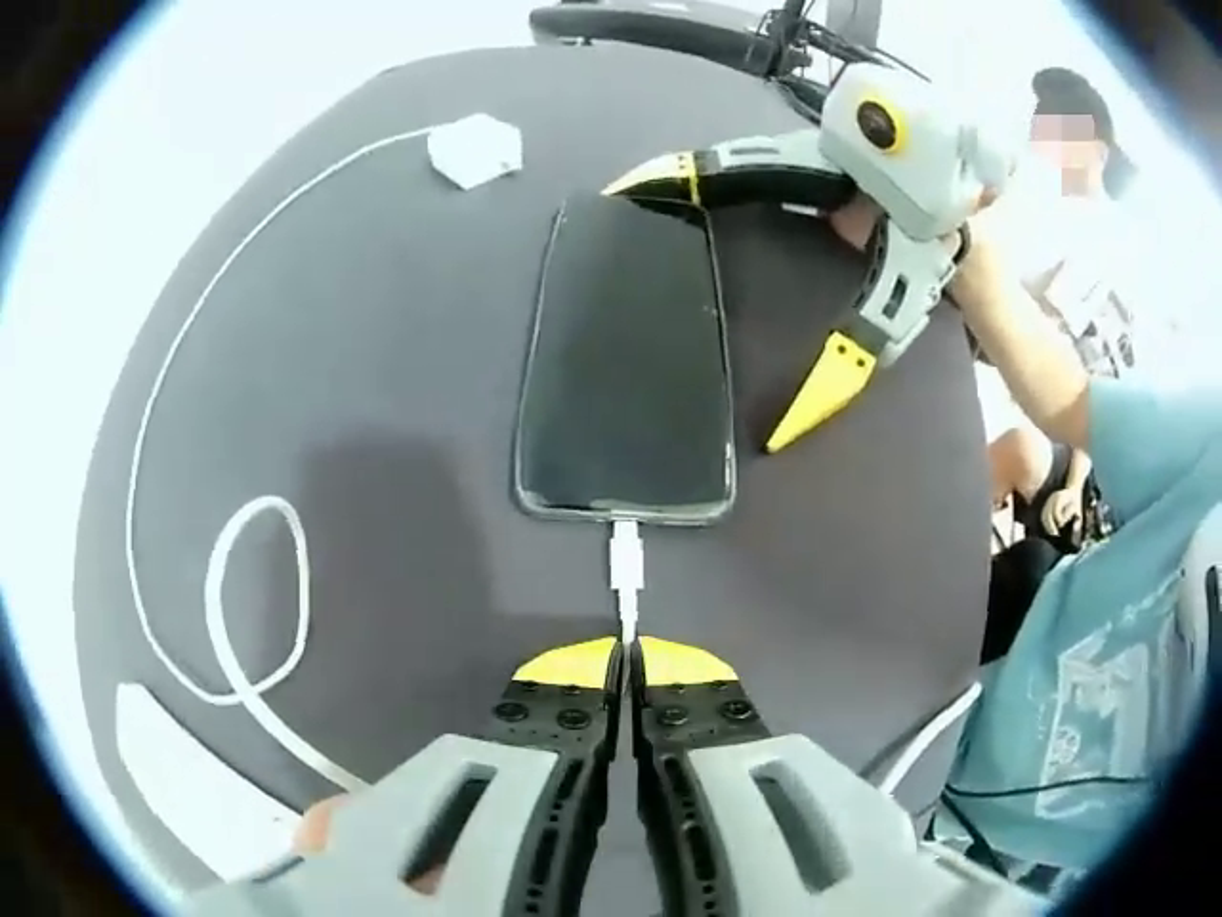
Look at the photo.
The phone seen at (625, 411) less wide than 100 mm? yes
